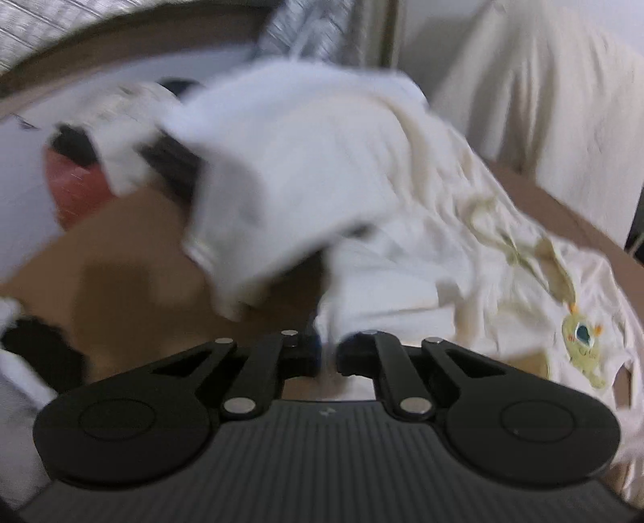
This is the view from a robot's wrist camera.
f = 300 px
<question>What's the 3D distance the surface at (109, 73) to the surface at (537, 447), in cm?</question>
<answer>Approximately 90.8 centimetres.</answer>
<question>The surface at (109, 73) and the surface at (244, 356): which is further from the camera?</question>
<answer>The surface at (109, 73).</answer>
<question>Please estimate how far the surface at (338, 44) lies from the surface at (246, 211). [cm]</question>
<answer>Approximately 96.7 centimetres.</answer>
<question>Distance from camera: which is greater, the surface at (246, 211) or the surface at (537, 447)?</question>
<answer>The surface at (246, 211).</answer>
<question>Could you work out the distance between the surface at (304, 284) and the surface at (410, 421), in cm?</question>
<answer>Approximately 31.7 centimetres.</answer>
<question>Give me the depth of the surface at (304, 284). [cm]</question>
<answer>Approximately 37.4 centimetres.</answer>
<question>Tell me how far into the scene the surface at (338, 44) sits, measured from the camera. [cm]</question>
<answer>Approximately 88.7 centimetres.</answer>
